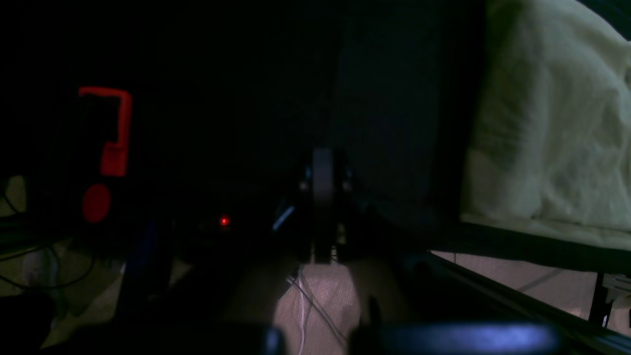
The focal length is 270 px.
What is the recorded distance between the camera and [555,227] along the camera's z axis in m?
0.203

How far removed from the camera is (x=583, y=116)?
0.206 m

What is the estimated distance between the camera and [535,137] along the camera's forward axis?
0.655ft

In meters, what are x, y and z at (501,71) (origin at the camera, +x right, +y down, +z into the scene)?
(0.134, -0.081, 0.198)

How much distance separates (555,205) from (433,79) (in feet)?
0.439

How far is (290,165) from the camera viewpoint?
18.9 centimetres

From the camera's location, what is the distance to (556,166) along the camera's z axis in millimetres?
202

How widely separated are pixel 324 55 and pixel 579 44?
20.7 centimetres

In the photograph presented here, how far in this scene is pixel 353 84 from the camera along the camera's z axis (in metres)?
0.196

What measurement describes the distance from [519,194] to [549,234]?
1.60 inches

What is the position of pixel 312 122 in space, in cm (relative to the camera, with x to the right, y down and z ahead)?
(-0.6, -4.2, 19.2)

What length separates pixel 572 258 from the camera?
0.679 feet

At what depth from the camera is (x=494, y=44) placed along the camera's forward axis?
7.94 inches

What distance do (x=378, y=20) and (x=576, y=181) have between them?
19.5 cm
